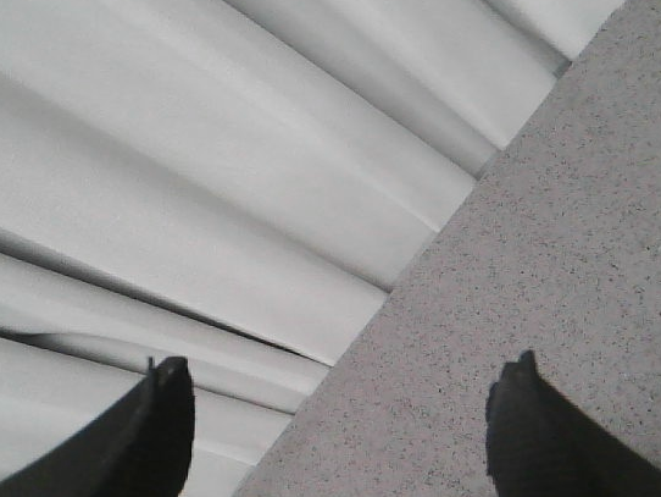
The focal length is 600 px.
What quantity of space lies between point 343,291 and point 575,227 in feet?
0.774

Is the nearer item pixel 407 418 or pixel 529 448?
pixel 529 448

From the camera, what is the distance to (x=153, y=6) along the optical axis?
427mm

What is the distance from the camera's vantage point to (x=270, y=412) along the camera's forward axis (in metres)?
0.676

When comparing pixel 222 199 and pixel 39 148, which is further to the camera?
pixel 222 199

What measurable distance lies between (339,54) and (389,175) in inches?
4.72

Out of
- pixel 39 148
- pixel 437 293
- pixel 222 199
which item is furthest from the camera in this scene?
pixel 437 293

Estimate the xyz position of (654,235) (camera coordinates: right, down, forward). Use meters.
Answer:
(0.258, -0.011, 0.477)

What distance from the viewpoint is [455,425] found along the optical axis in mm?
535

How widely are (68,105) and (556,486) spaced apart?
480 mm

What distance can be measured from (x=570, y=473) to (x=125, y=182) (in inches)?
18.83

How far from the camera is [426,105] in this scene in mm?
582

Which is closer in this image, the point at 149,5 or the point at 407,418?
the point at 149,5

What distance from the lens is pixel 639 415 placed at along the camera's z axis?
430 mm

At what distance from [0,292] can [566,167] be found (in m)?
0.504

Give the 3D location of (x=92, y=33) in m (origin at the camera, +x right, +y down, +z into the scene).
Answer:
(-0.178, -0.161, 0.454)

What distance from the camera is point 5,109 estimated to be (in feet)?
1.500

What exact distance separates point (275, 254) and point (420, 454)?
22.7cm

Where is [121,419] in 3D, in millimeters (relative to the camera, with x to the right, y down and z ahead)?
(-30, 24, 88)

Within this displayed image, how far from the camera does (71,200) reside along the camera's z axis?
1.605 ft

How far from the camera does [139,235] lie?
51.7cm

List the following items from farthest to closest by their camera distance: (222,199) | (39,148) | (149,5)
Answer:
(222,199), (39,148), (149,5)

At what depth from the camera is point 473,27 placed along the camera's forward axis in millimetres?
547
